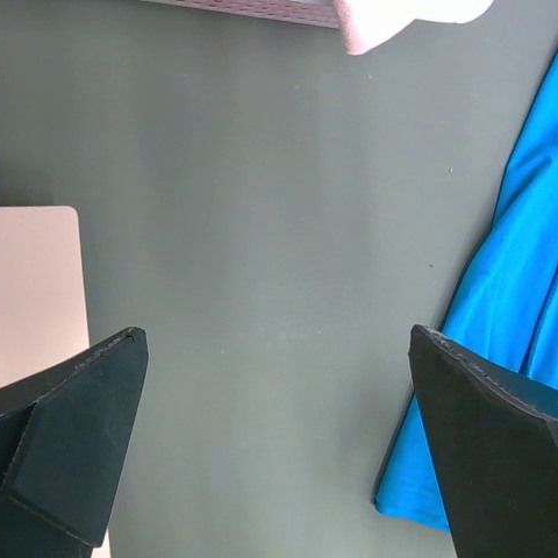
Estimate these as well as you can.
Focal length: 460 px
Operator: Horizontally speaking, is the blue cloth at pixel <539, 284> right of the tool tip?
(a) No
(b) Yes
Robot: b
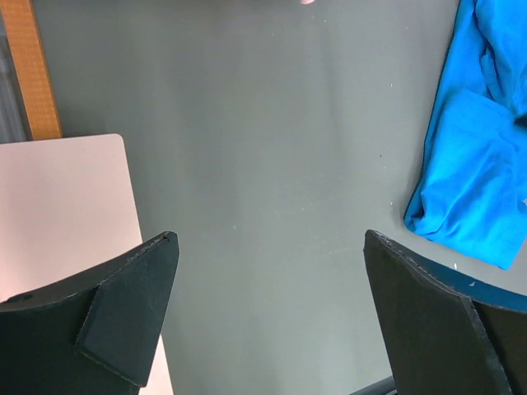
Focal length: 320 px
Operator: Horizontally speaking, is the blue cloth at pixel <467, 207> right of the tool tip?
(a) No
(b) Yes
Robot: b
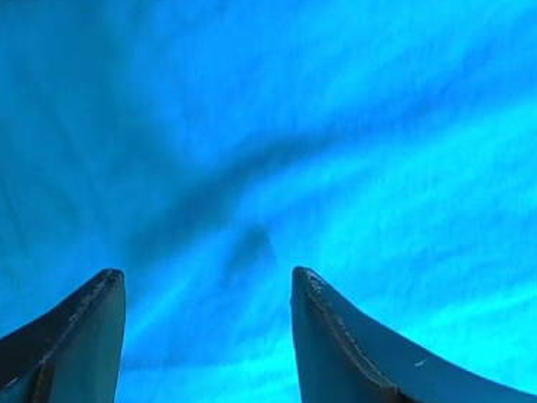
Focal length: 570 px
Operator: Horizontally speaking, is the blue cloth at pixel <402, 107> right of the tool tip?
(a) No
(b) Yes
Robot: b
